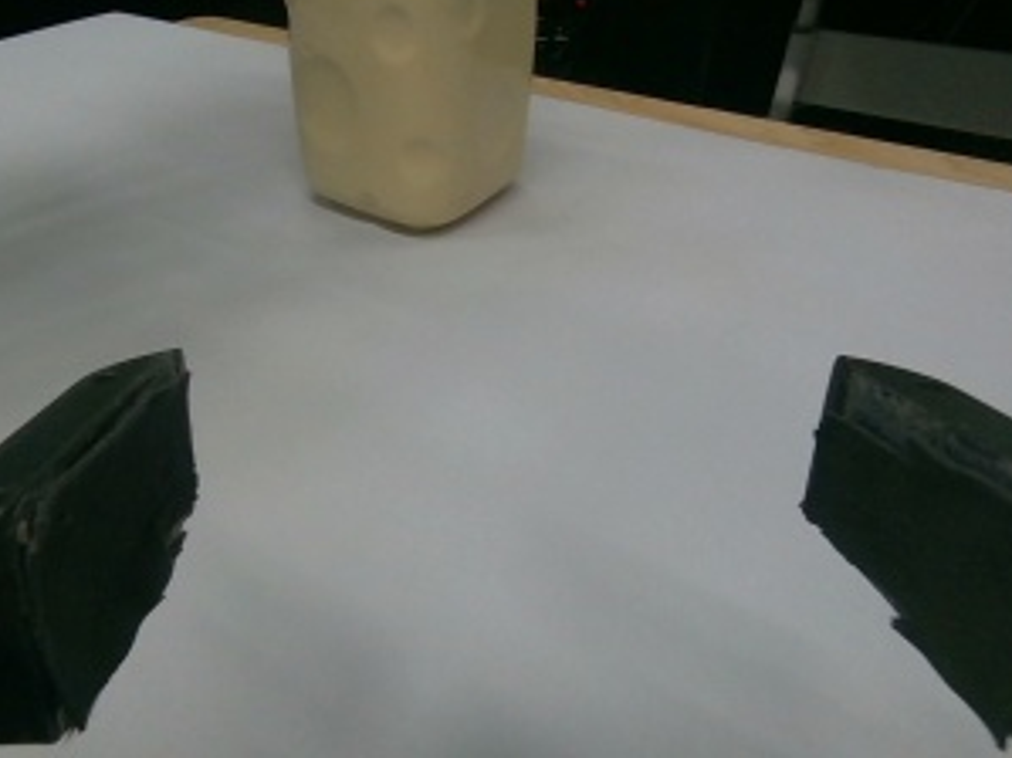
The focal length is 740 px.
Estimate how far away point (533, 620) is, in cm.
16.8
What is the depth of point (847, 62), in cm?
148.7
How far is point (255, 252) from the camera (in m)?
0.303
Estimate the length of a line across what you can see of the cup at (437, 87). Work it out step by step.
Physical span ≈ 9.9 cm
Edges: (292, 87), (529, 87)
Span in pixels = 529 − 292 = 237 px
